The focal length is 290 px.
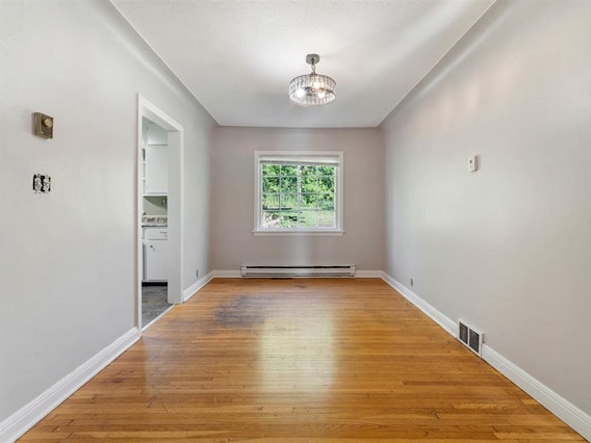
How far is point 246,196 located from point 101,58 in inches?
119

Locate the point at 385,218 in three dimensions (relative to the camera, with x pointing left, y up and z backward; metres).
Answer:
(-1.54, 0.05, -4.82)

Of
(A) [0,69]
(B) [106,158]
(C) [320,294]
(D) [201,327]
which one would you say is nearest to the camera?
(A) [0,69]

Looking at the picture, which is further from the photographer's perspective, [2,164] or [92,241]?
[92,241]

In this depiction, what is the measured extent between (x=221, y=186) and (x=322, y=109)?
217cm

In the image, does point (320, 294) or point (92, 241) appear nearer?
point (92, 241)

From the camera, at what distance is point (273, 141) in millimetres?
4992

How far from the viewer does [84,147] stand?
6.56ft

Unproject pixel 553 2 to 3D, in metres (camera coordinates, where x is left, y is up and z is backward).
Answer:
(-1.47, 1.25, -1.58)

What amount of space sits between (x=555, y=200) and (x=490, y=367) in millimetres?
1287

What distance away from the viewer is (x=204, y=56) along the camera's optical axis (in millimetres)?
2684

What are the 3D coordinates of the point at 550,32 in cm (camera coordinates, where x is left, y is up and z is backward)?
(-147, 108, -159)

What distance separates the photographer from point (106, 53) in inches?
87.5

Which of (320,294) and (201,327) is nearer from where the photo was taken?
(201,327)

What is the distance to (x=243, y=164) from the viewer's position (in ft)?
16.4

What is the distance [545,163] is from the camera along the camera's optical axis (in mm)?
1631

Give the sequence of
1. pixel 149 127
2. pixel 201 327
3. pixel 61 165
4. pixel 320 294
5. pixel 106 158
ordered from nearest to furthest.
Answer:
pixel 61 165, pixel 106 158, pixel 201 327, pixel 320 294, pixel 149 127

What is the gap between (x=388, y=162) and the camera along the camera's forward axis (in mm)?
4634

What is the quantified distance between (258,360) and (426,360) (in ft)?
4.25

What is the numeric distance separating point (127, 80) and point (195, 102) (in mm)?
1481

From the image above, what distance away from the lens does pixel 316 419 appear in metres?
1.57

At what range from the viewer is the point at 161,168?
472 cm

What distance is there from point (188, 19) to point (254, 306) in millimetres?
2891
